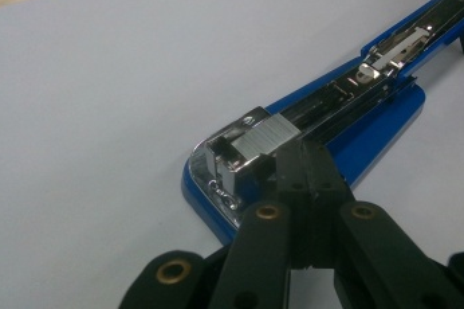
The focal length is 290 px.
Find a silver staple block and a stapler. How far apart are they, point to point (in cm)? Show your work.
Silver staple block: at (264, 135), depth ≈ 9.8 cm
Stapler: at (378, 118), depth ≈ 14.4 cm
Gap across the image ≈ 5.6 cm
Depth gap = 14.4 − 9.8 = 4.6 cm
Distance = √(gap across the image² + depth gap²) = √(5.6² + 4.6²) = 7.2 cm
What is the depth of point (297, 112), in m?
0.12
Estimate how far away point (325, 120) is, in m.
0.12
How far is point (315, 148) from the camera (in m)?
0.09
